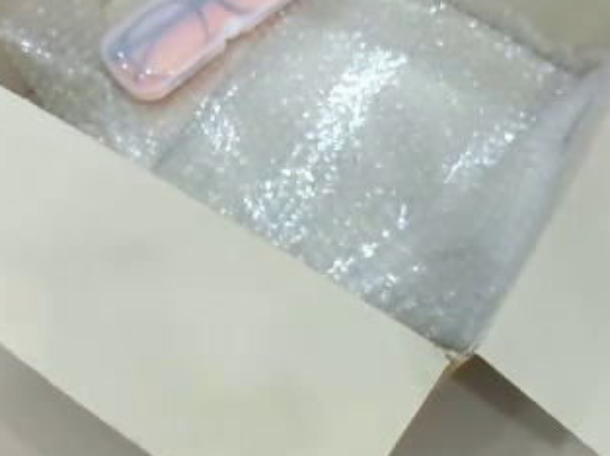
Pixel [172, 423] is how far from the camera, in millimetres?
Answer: 352 millimetres.
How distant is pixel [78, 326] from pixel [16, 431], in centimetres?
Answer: 11.3 centimetres.
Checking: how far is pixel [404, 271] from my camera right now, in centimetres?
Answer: 43.3 centimetres.
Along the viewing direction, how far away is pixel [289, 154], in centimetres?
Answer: 46.4 centimetres.
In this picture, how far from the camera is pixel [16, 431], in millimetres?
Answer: 417 millimetres.
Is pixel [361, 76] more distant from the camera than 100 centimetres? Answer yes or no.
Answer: No.
